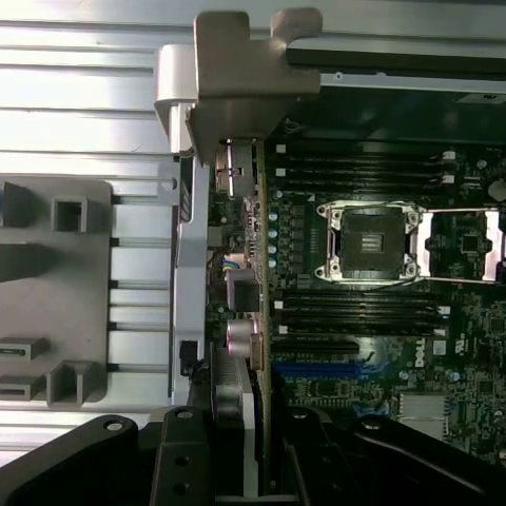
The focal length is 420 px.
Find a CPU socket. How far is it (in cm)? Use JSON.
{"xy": [371, 237], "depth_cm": 37.1}
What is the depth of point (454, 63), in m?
0.221
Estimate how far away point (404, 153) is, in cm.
36.7
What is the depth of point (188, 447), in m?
0.089
